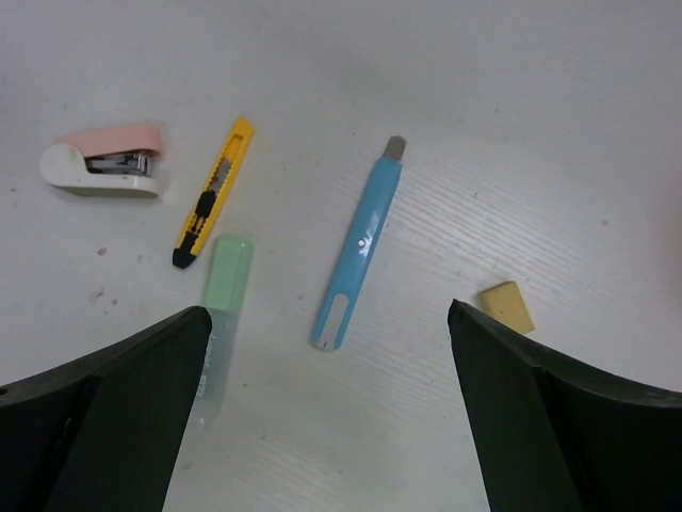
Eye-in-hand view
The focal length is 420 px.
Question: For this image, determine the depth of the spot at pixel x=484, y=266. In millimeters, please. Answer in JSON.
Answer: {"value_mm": 268}

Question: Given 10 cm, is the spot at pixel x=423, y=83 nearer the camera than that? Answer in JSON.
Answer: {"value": false}

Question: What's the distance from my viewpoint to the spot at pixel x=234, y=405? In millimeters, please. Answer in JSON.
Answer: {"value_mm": 259}

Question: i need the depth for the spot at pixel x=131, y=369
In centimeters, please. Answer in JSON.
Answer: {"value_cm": 9.5}

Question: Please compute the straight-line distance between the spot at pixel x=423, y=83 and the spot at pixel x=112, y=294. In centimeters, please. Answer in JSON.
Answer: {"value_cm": 24.1}

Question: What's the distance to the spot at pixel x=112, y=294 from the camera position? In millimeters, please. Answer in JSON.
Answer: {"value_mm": 262}

